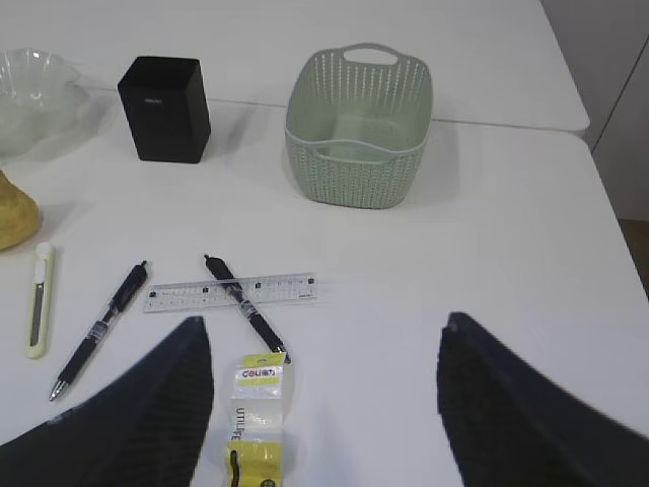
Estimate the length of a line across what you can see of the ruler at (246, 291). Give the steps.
Physical size ≈ 16.0 cm
Endpoints: (145, 300), (316, 285)
Apparent size = √((316 - 145)² + (300 - 285)²) = 172 px
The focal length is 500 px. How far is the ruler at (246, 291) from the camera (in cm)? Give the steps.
Depth = focal length · physical size / apparent size = 500 · 16.0 / 172 = 46.5 cm
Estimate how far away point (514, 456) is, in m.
0.080
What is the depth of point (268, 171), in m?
0.603
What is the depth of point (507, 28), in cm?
87.0
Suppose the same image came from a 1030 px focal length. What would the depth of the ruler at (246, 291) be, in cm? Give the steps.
Depth = focal length · physical size / apparent size = 1030 · 16.0 / 172 = 95.8 cm
